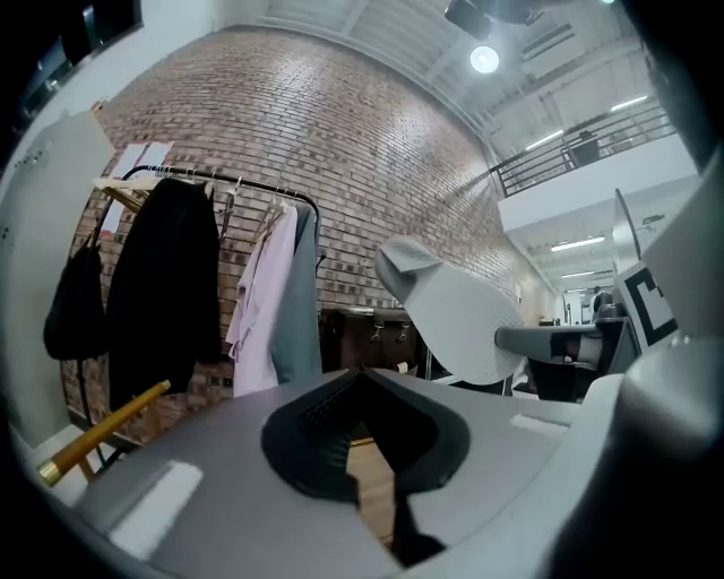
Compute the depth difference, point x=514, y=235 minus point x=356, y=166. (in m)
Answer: 1.29 m.
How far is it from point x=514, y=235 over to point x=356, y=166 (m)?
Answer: 3.02 m.
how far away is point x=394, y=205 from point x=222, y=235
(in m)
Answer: 1.11 m.
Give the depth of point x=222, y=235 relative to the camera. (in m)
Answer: 0.64 m.
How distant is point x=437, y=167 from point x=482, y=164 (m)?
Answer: 2.01 m.
